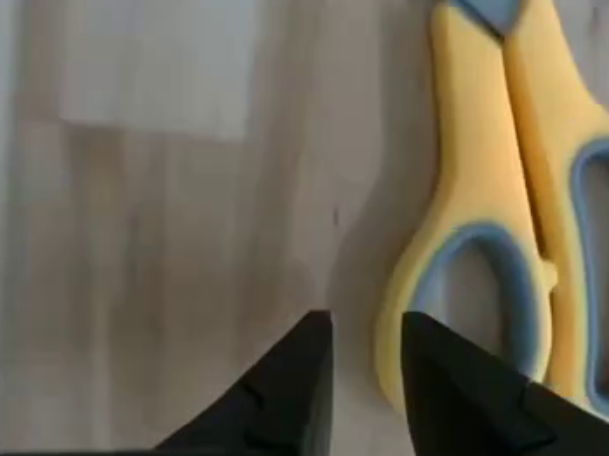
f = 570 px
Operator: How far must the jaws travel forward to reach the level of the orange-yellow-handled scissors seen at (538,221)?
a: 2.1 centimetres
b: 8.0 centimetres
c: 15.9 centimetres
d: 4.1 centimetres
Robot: a
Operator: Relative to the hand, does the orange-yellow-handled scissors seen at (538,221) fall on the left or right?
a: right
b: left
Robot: a
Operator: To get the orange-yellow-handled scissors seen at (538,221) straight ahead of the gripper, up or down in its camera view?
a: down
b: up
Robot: b
